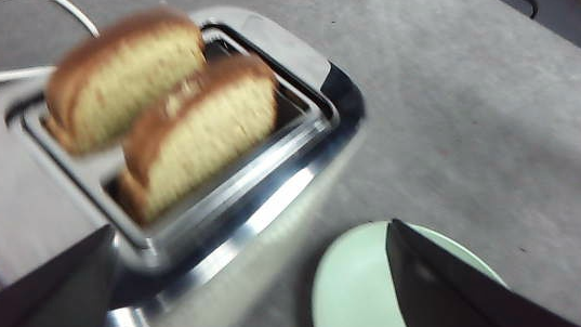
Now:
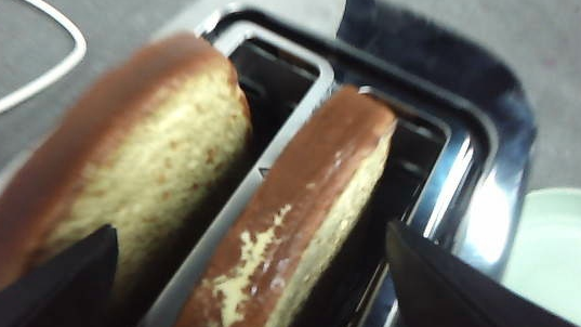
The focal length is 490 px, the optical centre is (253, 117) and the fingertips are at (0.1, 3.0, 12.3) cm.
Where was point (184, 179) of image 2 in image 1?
[159, 89]
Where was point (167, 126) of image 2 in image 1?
[161, 48]
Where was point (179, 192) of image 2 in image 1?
[155, 94]
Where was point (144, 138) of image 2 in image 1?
[150, 47]
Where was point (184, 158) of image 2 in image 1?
[164, 75]
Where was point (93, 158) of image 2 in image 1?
[126, 38]
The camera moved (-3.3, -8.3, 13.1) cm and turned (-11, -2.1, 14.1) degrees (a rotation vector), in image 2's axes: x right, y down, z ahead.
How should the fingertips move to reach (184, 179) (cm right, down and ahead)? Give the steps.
Match in image 1: (159, 89)
Lens distortion: small
Corrected for the turn = (159, 89) rotated by (11, 2.1, -14.1) degrees = (160, 16)
Disparity in y = 16 − 179 = -163 px
Pixels from centre = 16 − 117 = -101 px
Depth = (focal length × move down − pixels from centre × move ahead) / disparity = (490 × (-8.3) − (-101) × 13.1) / (-163) = (-4067 − (-1323.1)) / (-163) = -2743.9 / (-163) = 16.8 cm
Right of the camera = (x − centre x) × depth / focal length = (184 − 253) × 16.8 / 490 = -2.4 cm
Down from the camera = (y − centre y) × depth / focal length = (179 − 117) × 16.8 / 490 = 2.1 cm
Offset = (right, down, depth) − fingertips = (-2.4, 2.1, 16.8) − (0.1, 3.0, 12.3) = (-2.5, -0.9, 4.5) cm
Is that point where the fingertips would close? no
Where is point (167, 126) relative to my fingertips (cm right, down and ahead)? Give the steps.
Match in image 1: (161, 48)
Lens distortion: small
Corrected for the turn = (161, 48) rotated by (11, 2.1, -14.1) degrees = (150, -26)
Disparity in y = -26 − 126 = -152 px
Pixels from centre = -26 − 117 = -143 px
Depth = (focal length × move down − pixels from centre × move ahead) / disparity = (490 × (-8.3) − (-143) × 13.1) / (-152) = (-4067 − (-1873.3)) / (-152) = -2193.7 / (-152) = 14.4 cm
Right of the camera = (x − centre x) × depth / focal length = (167 − 253) × 14.4 / 490 = -2.5 cm
Down from the camera = (y − centre y) × depth / focal length = (126 − 117) × 14.4 / 490 = 0.3 cm
Offset = (right, down, depth) − fingertips = (-2.5, 0.3, 14.4) − (0.1, 3.0, 12.3) = (-2.6, -2.7, 2.1) cm
Is that point where the fingertips would close? no
